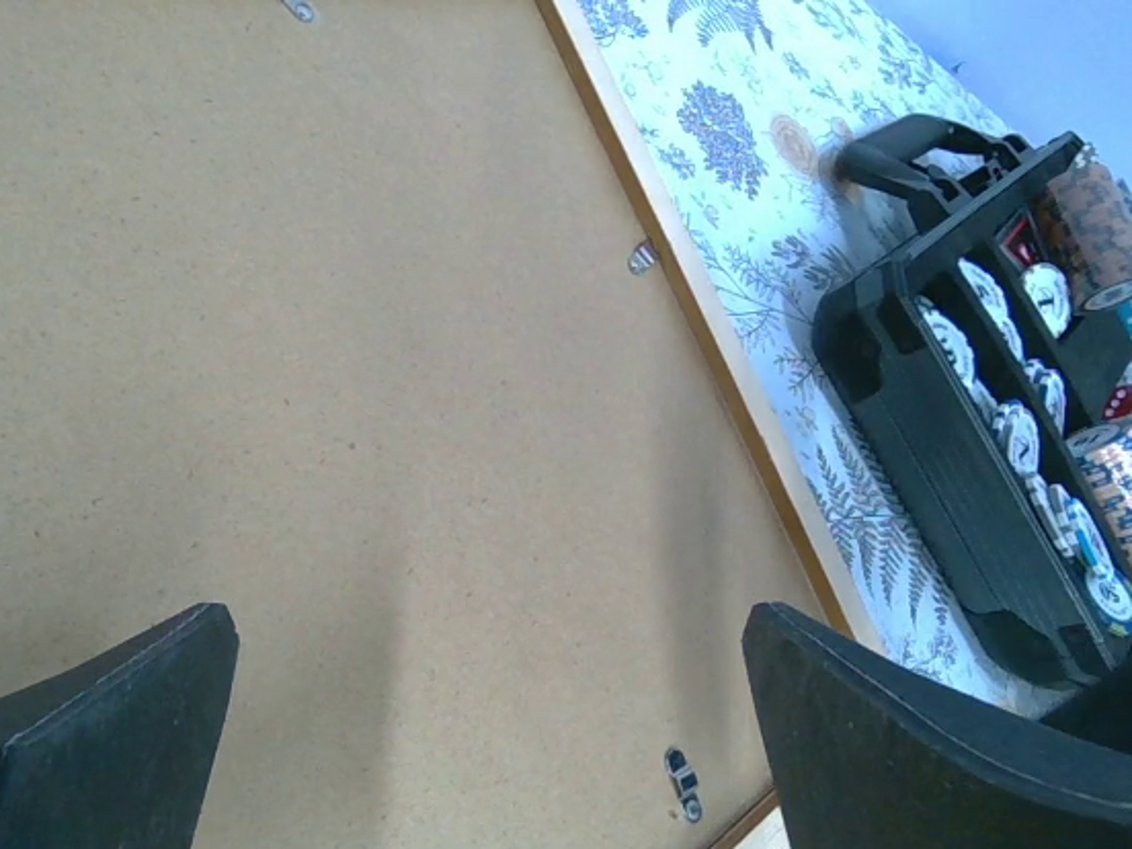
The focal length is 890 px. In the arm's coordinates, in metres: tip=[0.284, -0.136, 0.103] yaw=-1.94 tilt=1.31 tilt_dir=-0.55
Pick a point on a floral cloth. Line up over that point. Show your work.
Floral cloth: pixel (753, 81)
Where the gripper would land: (289, 690)
Error right in the picture ≈ 0.212 m
Error up in the picture ≈ 0.330 m
Picture right, in the arm's axes = (cos(yaw), sin(yaw)) = (cos(-1.94), sin(-1.94)) = (-0.361, -0.933)
Picture up, in the arm's axes = (-sin(yaw), cos(yaw)) = (0.933, -0.361)
Move = error right * picture right + error up * picture up = 0.212 * (-0.361, -0.933) + 0.330 * (0.933, -0.361) = (0.231, -0.317) m
New position = tip + move = (0.284, -0.136) + (0.231, -0.317) = (0.515, -0.453) m
Distance to move = sqrt(0.231^2 + (-0.317)^2) = 0.392 m
Already lined up (within 0.02 m)? 0.392 >= 0.02, so no
